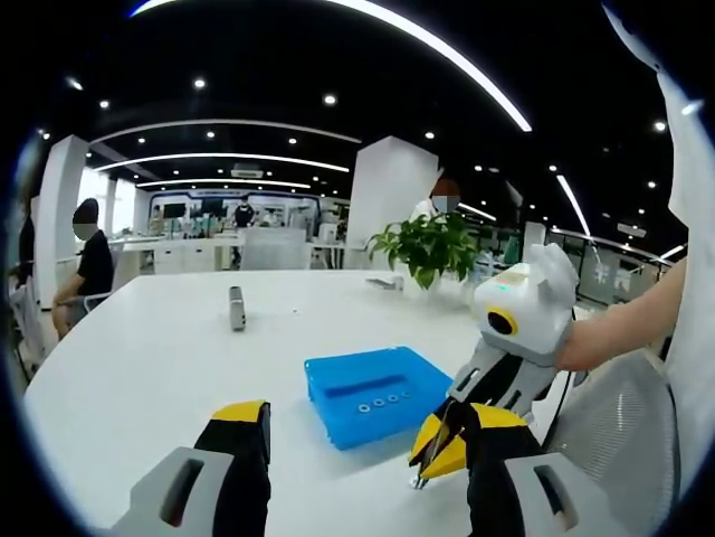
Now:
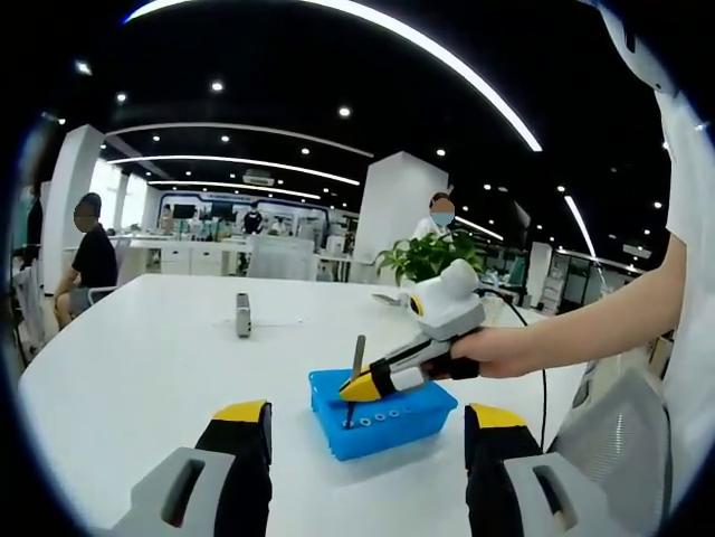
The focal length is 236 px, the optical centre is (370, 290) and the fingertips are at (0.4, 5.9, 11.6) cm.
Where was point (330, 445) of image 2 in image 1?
[328, 434]
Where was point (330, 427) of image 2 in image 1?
[328, 416]
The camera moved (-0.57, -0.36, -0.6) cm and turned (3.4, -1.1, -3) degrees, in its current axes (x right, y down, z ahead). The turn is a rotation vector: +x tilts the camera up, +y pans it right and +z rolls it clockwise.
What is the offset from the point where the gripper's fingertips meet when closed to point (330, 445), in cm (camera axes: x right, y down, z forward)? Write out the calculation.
In image 1: (328, 434)
Lens distortion: too large to triangulate
Estimated depth ≈ 21.7 cm
Right of the camera ≈ -4.5 cm
Down from the camera ≈ 17.1 cm
Offset = (right, down, depth) - fingertips = (-4.5, 17.1, 21.7) - (0.4, 5.9, 11.6) = (-4.9, 11.2, 10.1) cm
Would closing now pinch that exact spot? no
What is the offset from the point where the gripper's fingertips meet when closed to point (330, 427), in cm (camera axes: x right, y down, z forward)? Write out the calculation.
In image 1: (328, 416)
Lens distortion: too large to triangulate
Estimated depth ≈ 20.9 cm
Right of the camera ≈ -4.1 cm
Down from the camera ≈ 14.0 cm
Offset = (right, down, depth) - fingertips = (-4.1, 14.0, 20.9) - (0.4, 5.9, 11.6) = (-4.5, 8.1, 9.3) cm
Would closing now pinch that exact spot? no
